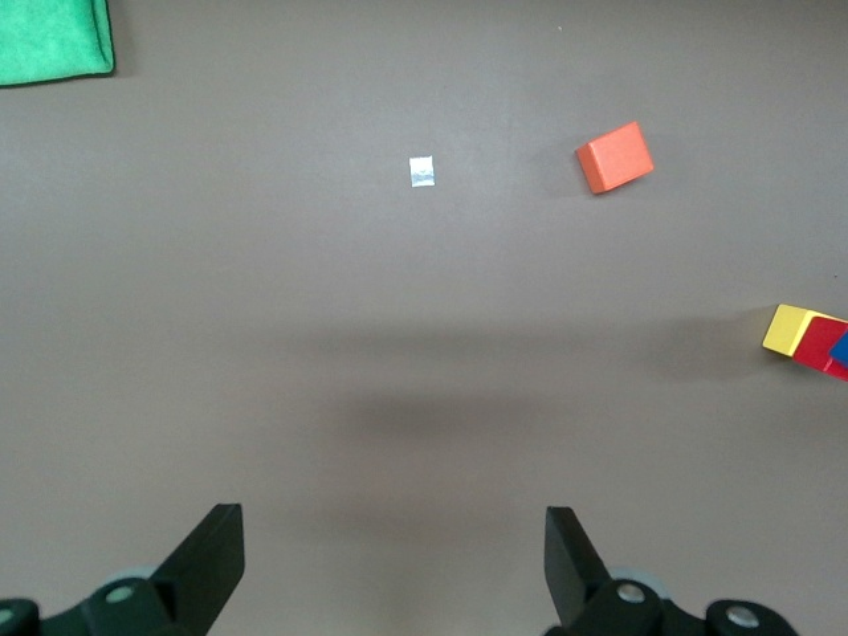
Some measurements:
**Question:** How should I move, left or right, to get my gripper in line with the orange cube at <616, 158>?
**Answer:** right

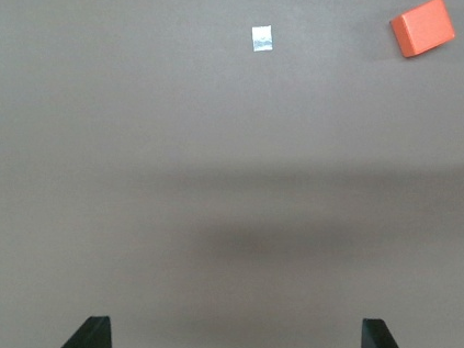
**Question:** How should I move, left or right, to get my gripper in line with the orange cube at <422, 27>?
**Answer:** right

